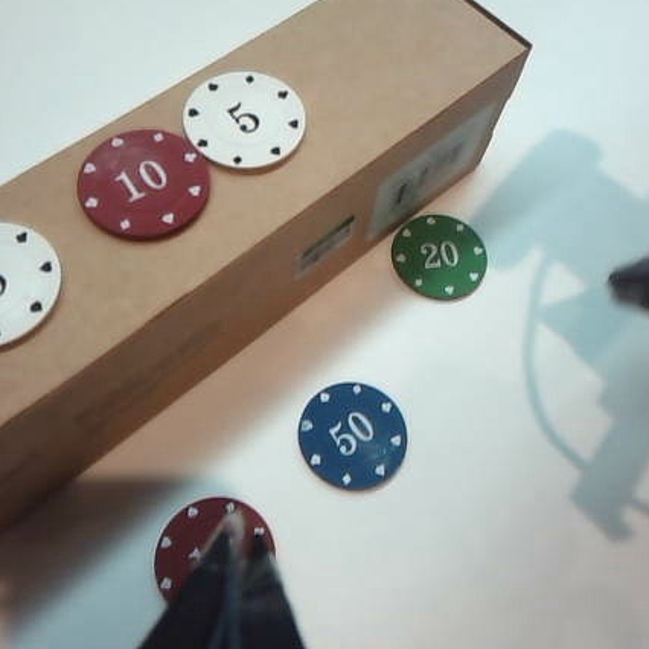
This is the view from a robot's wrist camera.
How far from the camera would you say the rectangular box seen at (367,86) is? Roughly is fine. about 23 centimetres
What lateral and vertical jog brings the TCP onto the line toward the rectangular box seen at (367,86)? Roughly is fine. right 3 centimetres and up 3 centimetres
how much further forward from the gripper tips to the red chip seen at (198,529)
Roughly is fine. about 9 centimetres
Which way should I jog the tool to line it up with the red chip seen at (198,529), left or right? left
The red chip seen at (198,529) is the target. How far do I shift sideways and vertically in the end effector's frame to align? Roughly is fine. left 3 centimetres and down 10 centimetres
